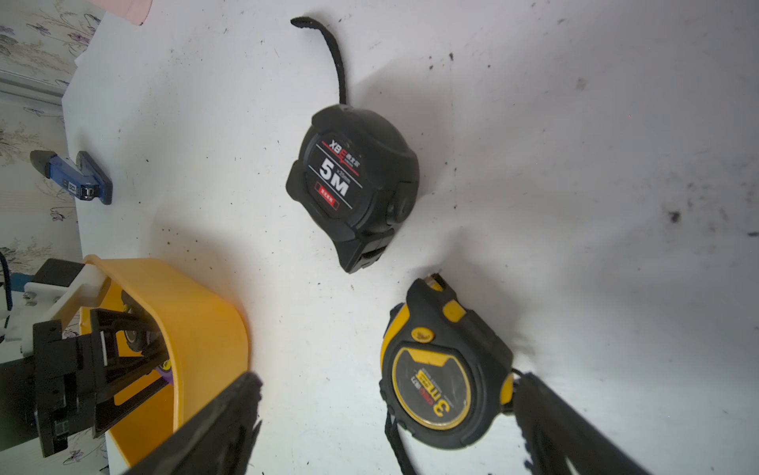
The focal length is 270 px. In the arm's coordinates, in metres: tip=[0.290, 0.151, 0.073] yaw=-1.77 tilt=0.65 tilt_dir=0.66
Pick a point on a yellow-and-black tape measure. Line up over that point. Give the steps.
Yellow-and-black tape measure: pixel (443, 370)
Going straight down, the gripper lands at: (420, 347)
Error right in the image ~ 0.011 m
Error up in the image ~ -0.008 m
Image right, in the arm's axes = (cos(yaw), sin(yaw)) = (cos(-1.77), sin(-1.77)) = (-0.198, -0.980)
Image up, in the arm's axes = (-sin(yaw), cos(yaw)) = (0.980, -0.198)
Move = error right * image right + error up * image up = 0.011 * (-0.198, -0.980) + (-0.008) * (0.980, -0.198) = (-0.010, -0.009) m
New position = tip + move = (0.290, 0.151) + (-0.010, -0.009) = (0.280, 0.142) m
Distance to move = sqrt((-0.010)**2 + (-0.009)**2) = 0.013 m
Lined up already (within 0.02 m)? 0.013 < 0.02, so yes
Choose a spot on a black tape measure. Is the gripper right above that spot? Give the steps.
Black tape measure: pixel (353, 185)
Going straight down, the gripper lands at: (420, 347)
Error right in the image ~ -0.034 m
Error up in the image ~ 0.071 m
Image right, in the arm's axes = (cos(yaw), sin(yaw)) = (cos(-1.77), sin(-1.77)) = (-0.198, -0.980)
Image up, in the arm's axes = (-sin(yaw), cos(yaw)) = (0.980, -0.198)
Move = error right * image right + error up * image up = -0.034 * (-0.198, -0.980) + 0.071 * (0.980, -0.198) = (0.076, 0.019) m
New position = tip + move = (0.290, 0.151) + (0.076, 0.019) = (0.366, 0.170) m
Distance to move = sqrt(0.076**2 + 0.019**2) = 0.078 m
Lined up (within 0.02 m)? 0.078 >= 0.02, so no
